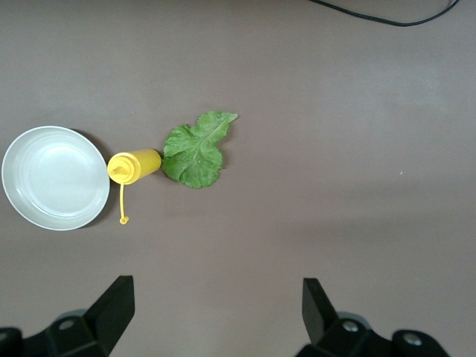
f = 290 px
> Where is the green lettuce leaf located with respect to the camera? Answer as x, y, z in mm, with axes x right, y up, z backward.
(-83, 53, -534)
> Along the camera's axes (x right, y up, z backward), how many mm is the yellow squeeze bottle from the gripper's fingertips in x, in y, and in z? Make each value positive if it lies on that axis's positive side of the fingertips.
(-140, 79, -252)
